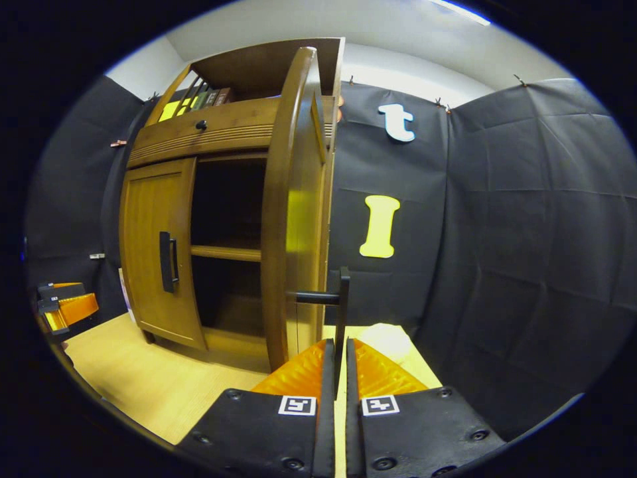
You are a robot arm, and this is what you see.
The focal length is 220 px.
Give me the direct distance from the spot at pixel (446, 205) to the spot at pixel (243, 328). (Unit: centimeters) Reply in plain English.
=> 109.2 cm or so.
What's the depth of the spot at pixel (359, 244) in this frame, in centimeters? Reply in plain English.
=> 100.0 cm.
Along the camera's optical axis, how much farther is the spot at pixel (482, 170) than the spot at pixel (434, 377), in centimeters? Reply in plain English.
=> 28.0 cm farther.
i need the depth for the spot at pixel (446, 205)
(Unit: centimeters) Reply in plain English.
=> 93.9 cm.
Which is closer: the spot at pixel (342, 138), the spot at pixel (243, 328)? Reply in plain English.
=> The spot at pixel (243, 328) is closer to the camera.
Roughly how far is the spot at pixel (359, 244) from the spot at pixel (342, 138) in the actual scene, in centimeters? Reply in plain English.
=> About 60.7 cm.
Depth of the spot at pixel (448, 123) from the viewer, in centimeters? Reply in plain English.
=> The depth is 90.1 cm.
